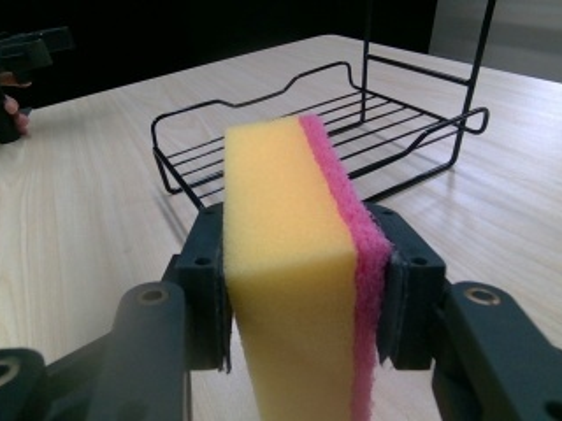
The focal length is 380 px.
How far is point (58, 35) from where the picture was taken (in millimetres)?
416

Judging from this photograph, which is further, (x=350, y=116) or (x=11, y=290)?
(x=350, y=116)

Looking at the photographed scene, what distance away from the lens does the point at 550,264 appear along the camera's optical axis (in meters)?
0.21

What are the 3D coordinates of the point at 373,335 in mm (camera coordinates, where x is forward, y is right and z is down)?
(83, 20, 27)

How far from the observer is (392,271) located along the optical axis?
7.6 cm

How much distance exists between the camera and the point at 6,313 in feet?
0.71

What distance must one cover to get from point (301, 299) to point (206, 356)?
0.077ft

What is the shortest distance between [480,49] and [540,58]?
4.132 feet

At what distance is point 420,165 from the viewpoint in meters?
0.30

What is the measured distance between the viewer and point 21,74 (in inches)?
16.22

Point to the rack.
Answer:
[364, 95]

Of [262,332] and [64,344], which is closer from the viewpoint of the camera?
[262,332]

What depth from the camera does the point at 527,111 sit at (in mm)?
356

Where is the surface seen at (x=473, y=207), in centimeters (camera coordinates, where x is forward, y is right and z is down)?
(25.2, 12.4, -0.2)

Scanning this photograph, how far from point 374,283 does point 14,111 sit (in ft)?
1.59

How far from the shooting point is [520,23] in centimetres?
123.5

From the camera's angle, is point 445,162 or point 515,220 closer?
point 515,220

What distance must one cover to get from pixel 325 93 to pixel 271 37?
0.60m
